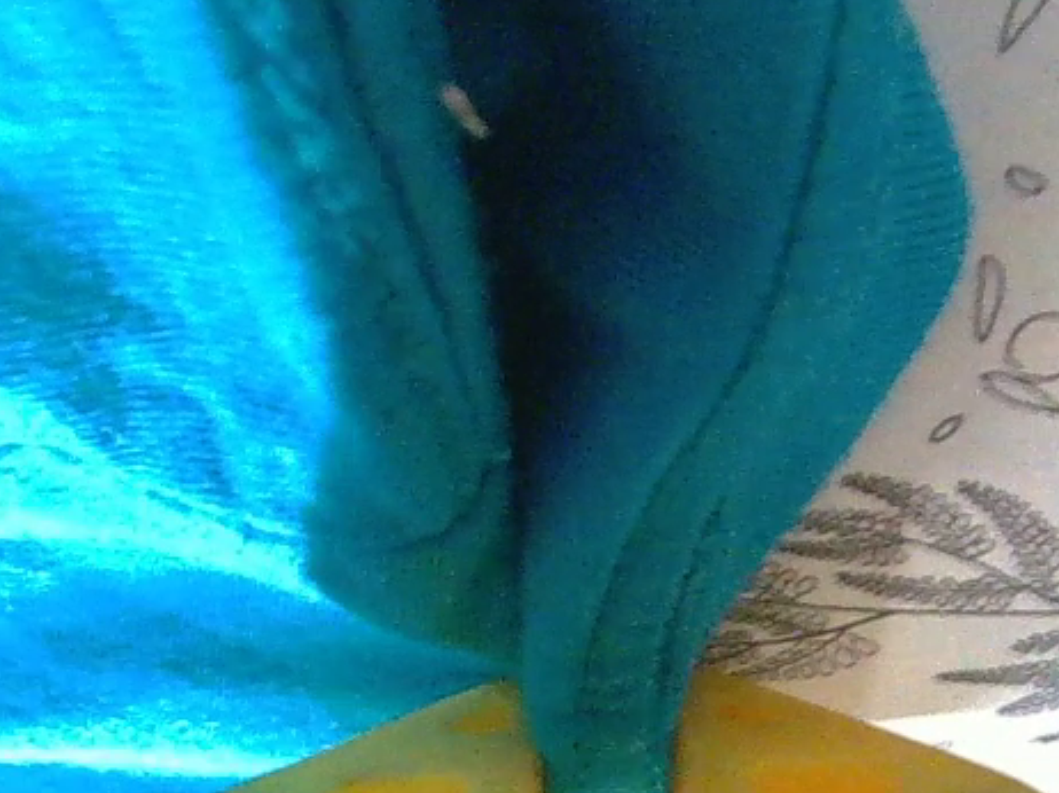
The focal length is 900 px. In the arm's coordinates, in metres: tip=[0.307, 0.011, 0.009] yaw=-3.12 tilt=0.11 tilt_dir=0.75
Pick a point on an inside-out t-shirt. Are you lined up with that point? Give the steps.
Inside-out t-shirt: at (134, 283)
Going straight down, the gripper lands at: (609, 713)
Gap right in the picture: about -0.036 m
Gap up in the picture: about 0.050 m
Picture right, in the arm's axes = (cos(yaw), sin(yaw)) = (cos(-3.12), sin(-3.12)) = (-1.000, -0.022)
Picture up, in the arm's axes = (-sin(yaw), cos(yaw)) = (0.022, -1.000)
Move = gap right * picture right + gap up * picture up = -0.036 * (-1.000, -0.022) + 0.050 * (0.022, -1.000) = (0.037, -0.049) m
Target = tip + move = (0.307, 0.011) + (0.037, -0.049) = (0.344, -0.038) m
Distance to move = sqrt(0.037^2 + (-0.049)^2) = 0.061 m
Lined up (within 0.02 m)? 0.061 >= 0.02, so no
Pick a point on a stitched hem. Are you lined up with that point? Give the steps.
Stitched hem: at (787, 397)
Going straight down, the gripper lands at: (609, 713)
Gap right in the picture: about 0.014 m
Gap up in the picture: about 0.042 m
Picture right, in the arm's axes = (cos(yaw), sin(yaw)) = (cos(-3.12), sin(-3.12)) = (-1.000, -0.022)
Picture up, in the arm's axes = (-sin(yaw), cos(yaw)) = (0.022, -1.000)
Move = gap right * picture right + gap up * picture up = 0.014 * (-1.000, -0.022) + 0.042 * (0.022, -1.000) = (-0.013, -0.042) m
Target = tip + move = (0.307, 0.011) + (-0.013, -0.042) = (0.294, -0.031) m
Distance to move = sqrt((-0.013)^2 + (-0.042)^2) = 0.044 m
Lined up (within 0.02 m)? 0.044 >= 0.02, so no
